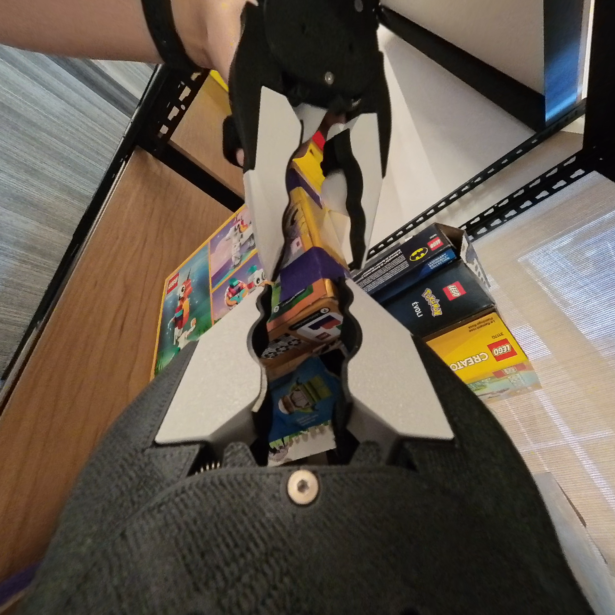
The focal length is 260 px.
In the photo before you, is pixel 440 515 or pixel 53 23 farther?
pixel 53 23

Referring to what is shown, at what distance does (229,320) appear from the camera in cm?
10.2

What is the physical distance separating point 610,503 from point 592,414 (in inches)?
4.88

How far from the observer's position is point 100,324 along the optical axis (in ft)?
0.73

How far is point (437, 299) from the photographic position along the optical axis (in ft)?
1.09

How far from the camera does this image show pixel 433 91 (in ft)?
2.85

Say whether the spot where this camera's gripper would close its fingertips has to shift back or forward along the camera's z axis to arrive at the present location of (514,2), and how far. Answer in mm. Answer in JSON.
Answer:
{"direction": "forward", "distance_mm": 348}

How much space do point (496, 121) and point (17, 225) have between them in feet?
6.47

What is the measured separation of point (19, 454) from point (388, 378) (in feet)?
0.73

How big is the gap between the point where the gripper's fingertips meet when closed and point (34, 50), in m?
0.27

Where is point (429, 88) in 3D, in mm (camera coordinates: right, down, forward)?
(419, -752, 888)

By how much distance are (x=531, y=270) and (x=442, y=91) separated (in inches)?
27.82

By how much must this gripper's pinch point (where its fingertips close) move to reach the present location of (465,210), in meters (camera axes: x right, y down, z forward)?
(0.399, -0.230, 0.496)

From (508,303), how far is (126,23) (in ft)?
2.20

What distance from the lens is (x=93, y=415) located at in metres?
0.19

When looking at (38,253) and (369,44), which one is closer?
(369,44)

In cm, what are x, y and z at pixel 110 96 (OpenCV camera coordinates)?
(-169.1, -181.2, 221.6)

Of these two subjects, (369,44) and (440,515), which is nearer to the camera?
(440,515)

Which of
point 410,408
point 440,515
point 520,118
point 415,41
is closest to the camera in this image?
point 440,515

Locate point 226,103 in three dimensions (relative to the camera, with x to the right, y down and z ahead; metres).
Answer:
(-0.238, -0.600, 0.758)

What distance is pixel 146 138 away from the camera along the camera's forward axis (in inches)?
14.21

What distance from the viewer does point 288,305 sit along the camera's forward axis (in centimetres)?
15.3

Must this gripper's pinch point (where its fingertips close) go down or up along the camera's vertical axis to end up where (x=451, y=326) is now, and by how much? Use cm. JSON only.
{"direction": "down", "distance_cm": 3.7}

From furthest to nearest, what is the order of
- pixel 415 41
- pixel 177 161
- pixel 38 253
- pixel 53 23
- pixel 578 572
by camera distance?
pixel 38 253 > pixel 415 41 > pixel 177 161 > pixel 53 23 > pixel 578 572

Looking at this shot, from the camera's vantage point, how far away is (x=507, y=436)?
0.206 feet

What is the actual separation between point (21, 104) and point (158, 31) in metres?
2.38

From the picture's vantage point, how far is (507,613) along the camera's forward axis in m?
0.04
